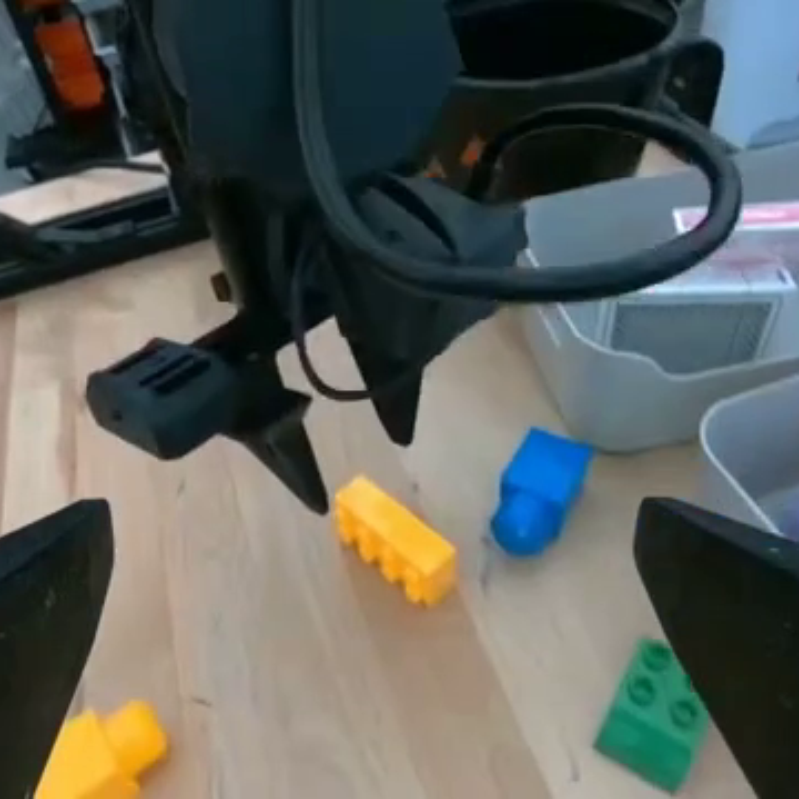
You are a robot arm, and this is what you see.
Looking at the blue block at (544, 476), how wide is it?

0.032 m

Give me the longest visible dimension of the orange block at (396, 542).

0.069 m

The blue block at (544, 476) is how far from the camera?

0.342 m

